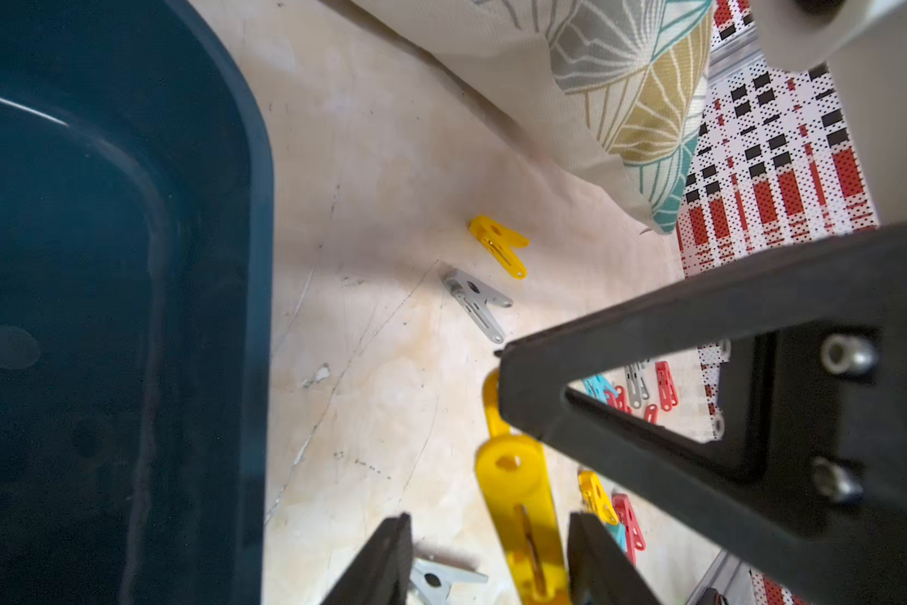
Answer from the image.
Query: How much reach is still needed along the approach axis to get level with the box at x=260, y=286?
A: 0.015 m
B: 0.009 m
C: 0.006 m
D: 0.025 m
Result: D
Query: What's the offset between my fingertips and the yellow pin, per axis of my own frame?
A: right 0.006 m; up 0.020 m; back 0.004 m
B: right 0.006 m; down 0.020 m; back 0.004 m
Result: A
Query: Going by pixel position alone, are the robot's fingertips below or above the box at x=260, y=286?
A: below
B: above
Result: A
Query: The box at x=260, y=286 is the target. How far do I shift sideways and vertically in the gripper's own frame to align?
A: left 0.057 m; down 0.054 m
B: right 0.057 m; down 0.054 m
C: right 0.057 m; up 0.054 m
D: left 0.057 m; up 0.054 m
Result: D
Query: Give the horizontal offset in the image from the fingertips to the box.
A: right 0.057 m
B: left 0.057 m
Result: B
